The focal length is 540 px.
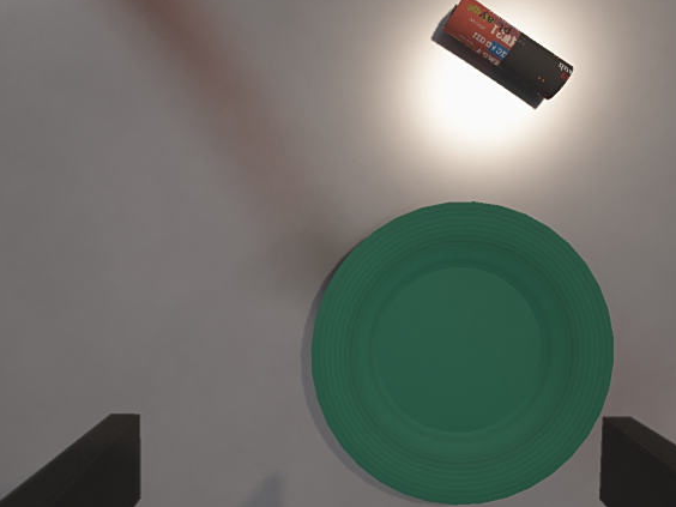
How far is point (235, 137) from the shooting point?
0.967 ft

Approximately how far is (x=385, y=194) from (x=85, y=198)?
0.541 feet

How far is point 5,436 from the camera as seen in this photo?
30.0 centimetres

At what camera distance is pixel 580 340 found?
0.295 metres

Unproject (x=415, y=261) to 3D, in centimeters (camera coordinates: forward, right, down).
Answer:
(29.3, 4.2, 0.4)

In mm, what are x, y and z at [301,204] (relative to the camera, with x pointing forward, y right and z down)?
(298, -20, -27)

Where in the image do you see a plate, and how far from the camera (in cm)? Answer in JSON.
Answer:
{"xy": [462, 352], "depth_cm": 30.1}

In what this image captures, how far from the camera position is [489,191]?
30.1 centimetres

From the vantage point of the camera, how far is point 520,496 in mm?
311

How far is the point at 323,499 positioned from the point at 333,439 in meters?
0.035

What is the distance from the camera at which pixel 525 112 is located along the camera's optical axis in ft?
0.980

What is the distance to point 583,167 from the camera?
302 millimetres

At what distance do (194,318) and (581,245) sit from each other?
22.2cm

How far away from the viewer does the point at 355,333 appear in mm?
292

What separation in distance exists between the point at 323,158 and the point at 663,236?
200mm

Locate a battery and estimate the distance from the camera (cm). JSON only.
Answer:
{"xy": [507, 47], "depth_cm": 27.7}
